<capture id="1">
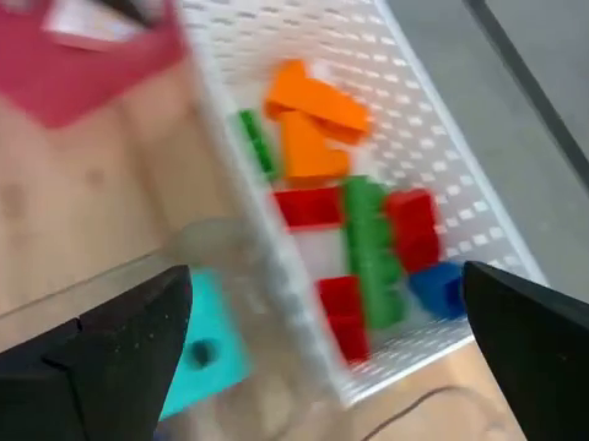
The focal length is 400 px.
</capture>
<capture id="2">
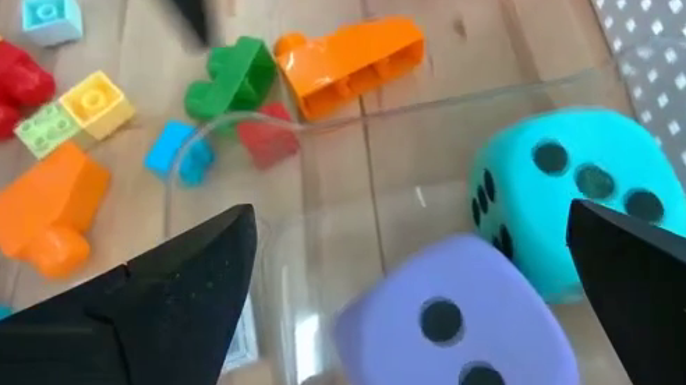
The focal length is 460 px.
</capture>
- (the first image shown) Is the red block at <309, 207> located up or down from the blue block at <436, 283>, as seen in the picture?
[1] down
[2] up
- [2] up
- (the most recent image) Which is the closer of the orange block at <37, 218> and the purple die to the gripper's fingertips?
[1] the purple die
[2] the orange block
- [1] the purple die
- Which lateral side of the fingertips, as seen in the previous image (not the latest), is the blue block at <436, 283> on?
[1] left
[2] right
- [2] right
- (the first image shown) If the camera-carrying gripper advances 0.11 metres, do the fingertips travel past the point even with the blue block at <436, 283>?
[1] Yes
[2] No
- [2] No
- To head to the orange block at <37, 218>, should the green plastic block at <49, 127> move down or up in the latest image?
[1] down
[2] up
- [1] down
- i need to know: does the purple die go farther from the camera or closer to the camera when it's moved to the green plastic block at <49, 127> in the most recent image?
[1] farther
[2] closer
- [1] farther
